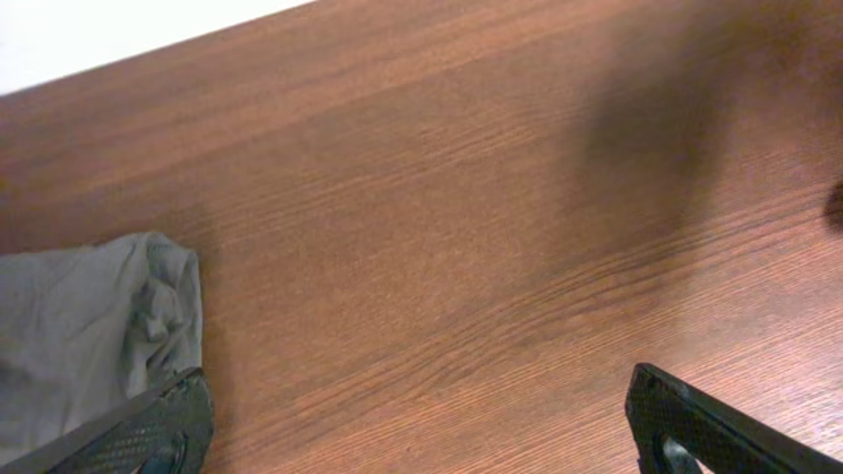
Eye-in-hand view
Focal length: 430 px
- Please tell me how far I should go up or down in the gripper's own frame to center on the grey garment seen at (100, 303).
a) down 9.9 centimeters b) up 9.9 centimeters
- a
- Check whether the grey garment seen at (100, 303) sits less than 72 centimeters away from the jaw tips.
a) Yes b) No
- a
